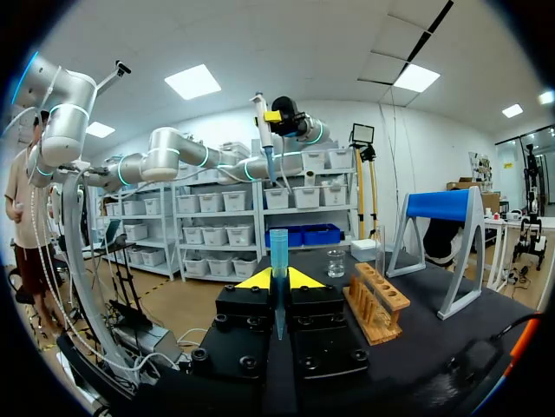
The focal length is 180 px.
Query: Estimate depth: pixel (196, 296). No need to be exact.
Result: Roughly 177 cm.
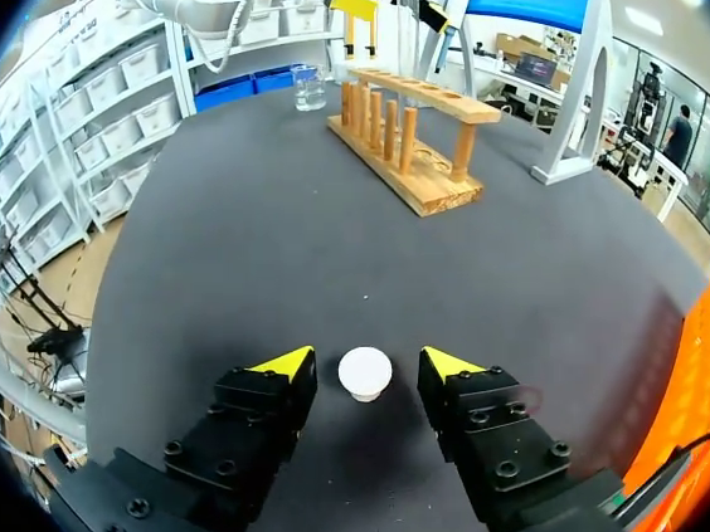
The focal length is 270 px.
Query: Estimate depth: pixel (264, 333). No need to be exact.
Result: Roughly 14 cm.
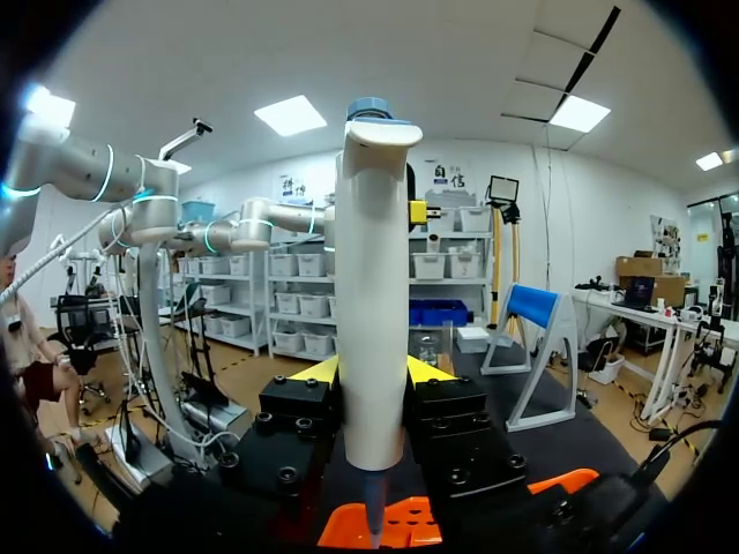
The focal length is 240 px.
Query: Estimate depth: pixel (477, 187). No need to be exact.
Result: Roughly 253 cm.
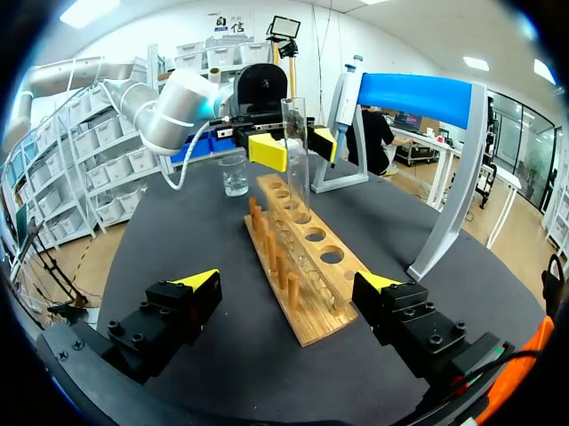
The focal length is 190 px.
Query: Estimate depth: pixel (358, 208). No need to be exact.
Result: Roughly 37 cm.
